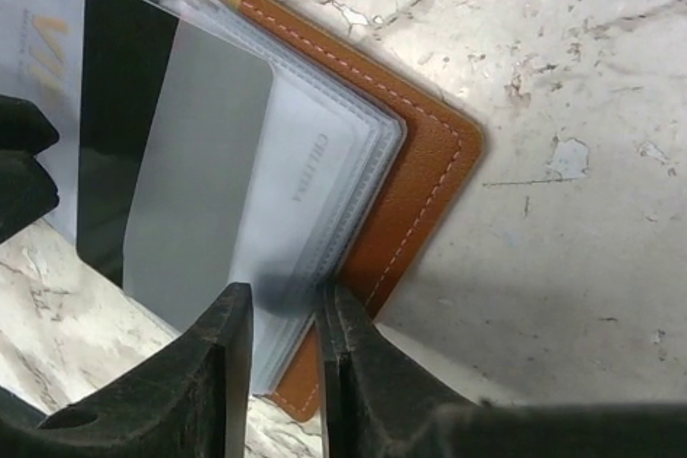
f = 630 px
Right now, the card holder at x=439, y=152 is 0.051 m from the gripper tips.
